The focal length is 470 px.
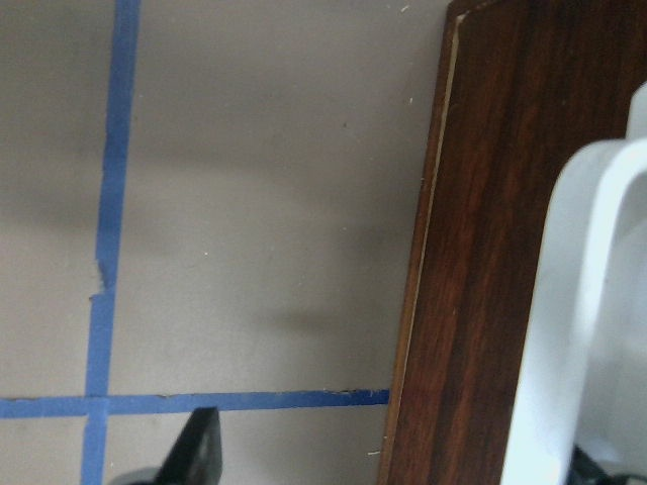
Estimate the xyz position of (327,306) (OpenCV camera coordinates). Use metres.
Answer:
(-0.001, 0.038, 0.262)

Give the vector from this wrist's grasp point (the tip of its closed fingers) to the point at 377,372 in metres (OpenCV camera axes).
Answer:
(0.018, 0.020, 0.121)

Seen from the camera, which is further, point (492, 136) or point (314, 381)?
point (314, 381)

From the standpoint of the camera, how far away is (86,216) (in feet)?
0.693

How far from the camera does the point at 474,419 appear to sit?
21.4 cm

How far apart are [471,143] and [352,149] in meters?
0.062

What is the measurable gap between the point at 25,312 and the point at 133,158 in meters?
0.084

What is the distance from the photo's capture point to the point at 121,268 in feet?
0.721

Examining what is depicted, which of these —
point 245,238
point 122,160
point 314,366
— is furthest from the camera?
point 314,366

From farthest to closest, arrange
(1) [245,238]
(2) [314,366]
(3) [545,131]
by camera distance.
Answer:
(2) [314,366] → (1) [245,238] → (3) [545,131]

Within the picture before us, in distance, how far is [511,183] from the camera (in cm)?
20.6

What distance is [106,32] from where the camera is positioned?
203 millimetres

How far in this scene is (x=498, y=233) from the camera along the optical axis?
0.210 m

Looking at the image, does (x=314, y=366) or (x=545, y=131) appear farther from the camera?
(x=314, y=366)

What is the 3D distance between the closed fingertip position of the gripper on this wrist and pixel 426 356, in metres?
0.101

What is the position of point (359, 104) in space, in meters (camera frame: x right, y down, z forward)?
(0.016, -0.073, 0.251)

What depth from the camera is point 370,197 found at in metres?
0.262

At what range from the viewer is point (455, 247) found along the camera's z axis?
0.237 metres

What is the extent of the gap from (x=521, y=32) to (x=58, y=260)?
0.759 ft

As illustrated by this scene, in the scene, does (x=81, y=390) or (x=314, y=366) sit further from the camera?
(x=314, y=366)

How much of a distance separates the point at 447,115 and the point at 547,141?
0.075m

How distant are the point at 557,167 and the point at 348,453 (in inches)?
7.91

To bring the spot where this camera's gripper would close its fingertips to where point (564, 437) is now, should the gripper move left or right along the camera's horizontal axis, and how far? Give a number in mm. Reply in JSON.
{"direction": "right", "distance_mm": 49}

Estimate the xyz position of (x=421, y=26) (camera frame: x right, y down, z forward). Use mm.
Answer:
(51, -118, 258)

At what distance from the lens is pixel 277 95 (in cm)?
23.5

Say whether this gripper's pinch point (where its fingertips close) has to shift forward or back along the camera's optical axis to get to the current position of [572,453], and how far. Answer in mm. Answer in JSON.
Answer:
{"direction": "back", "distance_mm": 45}

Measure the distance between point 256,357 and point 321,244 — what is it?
7.0cm
